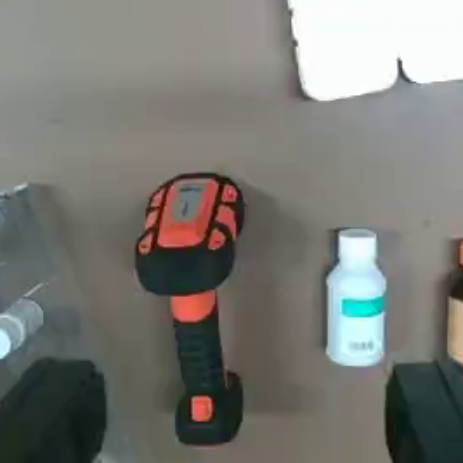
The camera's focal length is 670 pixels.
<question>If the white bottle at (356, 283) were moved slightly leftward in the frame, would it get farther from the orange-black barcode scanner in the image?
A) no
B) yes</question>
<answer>A</answer>
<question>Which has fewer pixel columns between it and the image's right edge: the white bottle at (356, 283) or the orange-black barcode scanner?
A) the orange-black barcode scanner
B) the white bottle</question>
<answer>B</answer>
